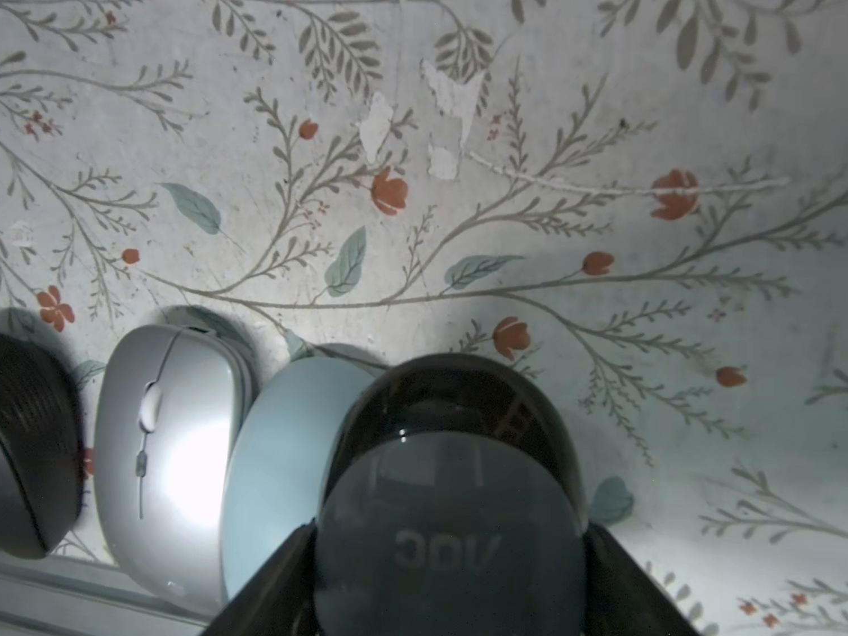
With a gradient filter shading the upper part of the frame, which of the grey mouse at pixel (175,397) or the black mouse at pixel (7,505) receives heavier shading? The grey mouse.
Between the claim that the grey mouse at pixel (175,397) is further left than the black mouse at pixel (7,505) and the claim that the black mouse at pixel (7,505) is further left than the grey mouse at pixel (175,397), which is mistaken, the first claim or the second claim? The first claim.
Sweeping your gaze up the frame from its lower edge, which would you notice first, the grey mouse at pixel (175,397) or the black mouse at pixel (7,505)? The black mouse.
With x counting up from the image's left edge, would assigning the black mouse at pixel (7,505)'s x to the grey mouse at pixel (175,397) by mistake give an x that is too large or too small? Too small.
